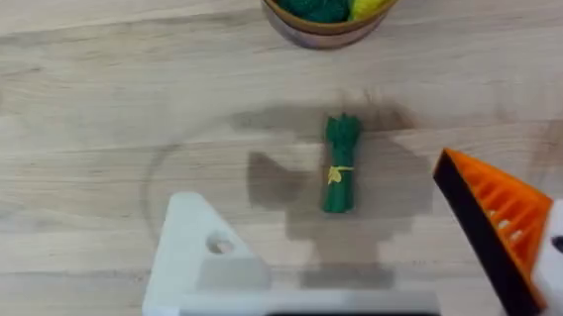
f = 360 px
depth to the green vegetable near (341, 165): 36.6 centimetres
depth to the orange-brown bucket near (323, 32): 34.0 centimetres
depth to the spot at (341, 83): 39.8 centimetres
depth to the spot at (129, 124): 40.6 centimetres
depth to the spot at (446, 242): 37.7 centimetres
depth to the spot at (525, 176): 37.9 centimetres
